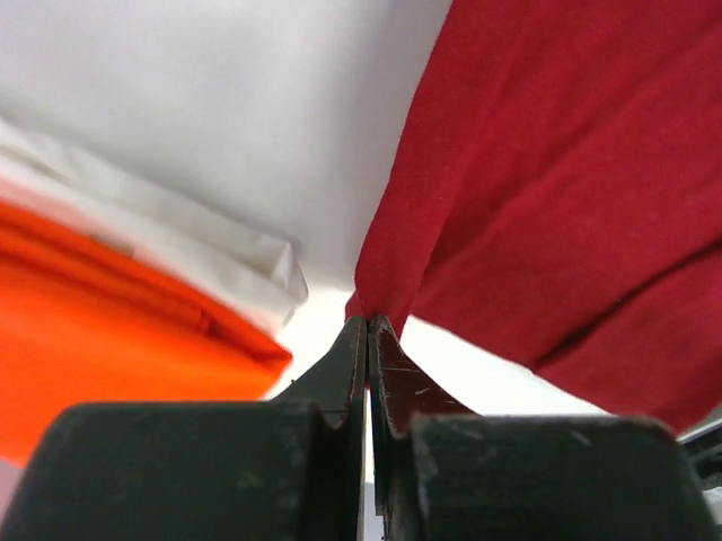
Would the white cloth at 181,242 be more than 42 cm from the camera in this shot?
no

I need to know which of pixel 84,251 and pixel 522,247 is farther from the camera. Tell me briefly.
Pixel 522,247 is the farther one.

What's the z-distance of pixel 348,348 from the camera, in centimeters? Tell me briefly.
11.0 cm or so.

What depth does the camera see pixel 139,381 at, in centimeters? Tell me briefly.
Somewhere near 19.8 cm.

For this image, determine the depth of pixel 587,262. I need it in centimeters. Tell me briefly.
22.3 cm or so.

Looking at this photo, would you say pixel 199,390 is nearer to the camera than pixel 169,95?
no

